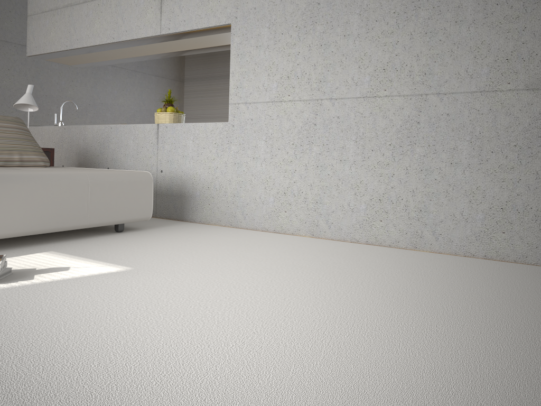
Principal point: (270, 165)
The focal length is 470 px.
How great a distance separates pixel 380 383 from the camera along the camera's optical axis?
139cm

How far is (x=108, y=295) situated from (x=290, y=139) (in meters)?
2.34

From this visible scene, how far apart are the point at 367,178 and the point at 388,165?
0.66 ft

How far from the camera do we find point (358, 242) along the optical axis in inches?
150

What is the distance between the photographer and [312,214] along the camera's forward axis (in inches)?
159

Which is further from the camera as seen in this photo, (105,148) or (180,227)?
(105,148)

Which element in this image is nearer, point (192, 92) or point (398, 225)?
point (398, 225)

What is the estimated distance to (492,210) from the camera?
329 centimetres

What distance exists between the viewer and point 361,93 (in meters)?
3.81

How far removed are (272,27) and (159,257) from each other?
234 centimetres

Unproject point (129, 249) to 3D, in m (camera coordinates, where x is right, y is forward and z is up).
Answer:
(-0.99, 3.28, -0.59)

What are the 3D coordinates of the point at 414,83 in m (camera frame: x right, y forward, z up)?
(1.10, 3.58, 0.63)

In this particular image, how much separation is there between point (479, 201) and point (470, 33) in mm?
1211

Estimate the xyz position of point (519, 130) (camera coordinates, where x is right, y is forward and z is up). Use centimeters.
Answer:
(171, 320, 24)

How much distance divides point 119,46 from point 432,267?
439 cm

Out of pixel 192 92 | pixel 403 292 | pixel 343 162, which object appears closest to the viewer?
pixel 403 292

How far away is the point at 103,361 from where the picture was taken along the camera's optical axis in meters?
1.48

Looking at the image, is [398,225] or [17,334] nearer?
[17,334]

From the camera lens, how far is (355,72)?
383 cm

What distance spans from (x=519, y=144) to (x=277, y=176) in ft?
6.42

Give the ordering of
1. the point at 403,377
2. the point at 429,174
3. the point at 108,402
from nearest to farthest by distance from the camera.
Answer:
the point at 108,402 → the point at 403,377 → the point at 429,174

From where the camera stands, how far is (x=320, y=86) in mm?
3999

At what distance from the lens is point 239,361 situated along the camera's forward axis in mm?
1513
